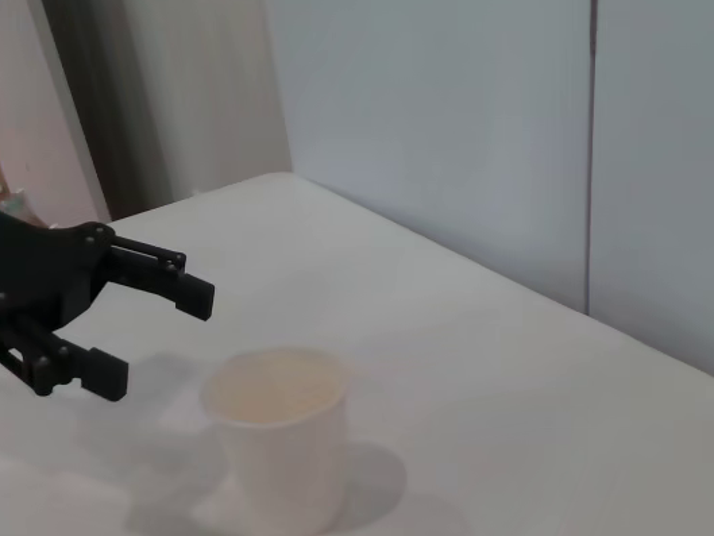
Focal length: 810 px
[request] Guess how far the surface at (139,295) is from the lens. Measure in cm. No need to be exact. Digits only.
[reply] 69
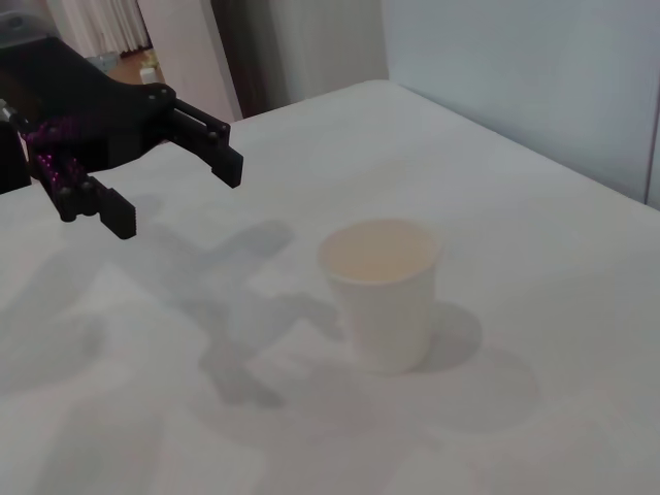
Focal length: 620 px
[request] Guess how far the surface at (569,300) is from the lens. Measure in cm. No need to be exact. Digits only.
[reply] 44
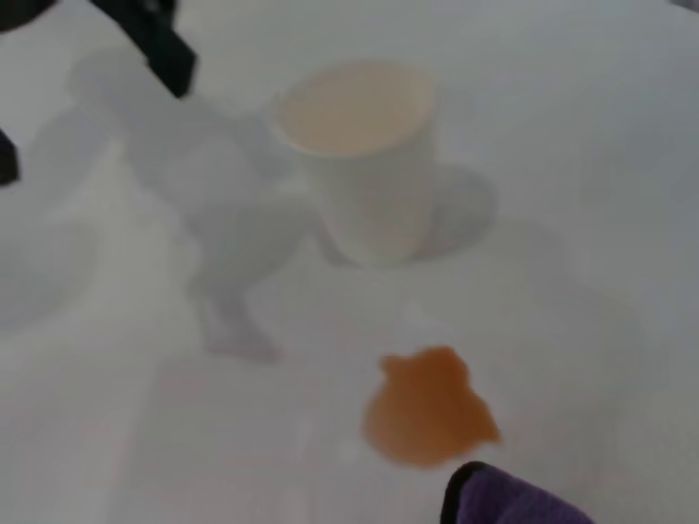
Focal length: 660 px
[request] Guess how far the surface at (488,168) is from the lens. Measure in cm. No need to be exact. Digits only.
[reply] 37
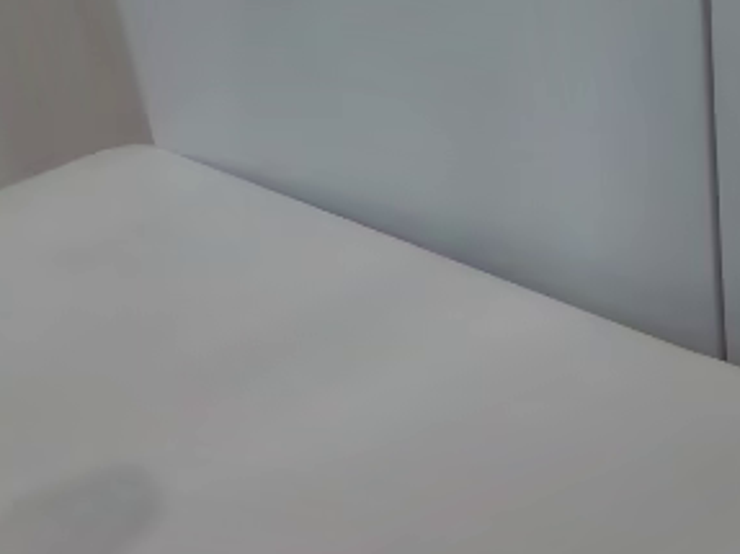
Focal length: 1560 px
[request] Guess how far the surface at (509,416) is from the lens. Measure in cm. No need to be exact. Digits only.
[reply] 58
